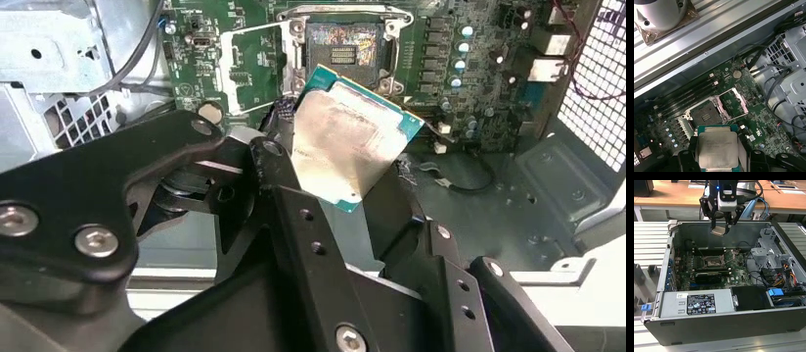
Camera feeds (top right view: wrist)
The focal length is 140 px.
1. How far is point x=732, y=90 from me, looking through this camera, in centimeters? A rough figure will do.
around 34 cm
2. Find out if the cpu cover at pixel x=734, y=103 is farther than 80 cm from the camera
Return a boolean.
false
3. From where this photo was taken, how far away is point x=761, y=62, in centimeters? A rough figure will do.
around 37 cm
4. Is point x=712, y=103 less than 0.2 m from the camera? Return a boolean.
false
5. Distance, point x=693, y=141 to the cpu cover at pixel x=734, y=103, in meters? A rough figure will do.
around 0.21 m
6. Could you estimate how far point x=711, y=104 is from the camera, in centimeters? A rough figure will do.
around 33 cm
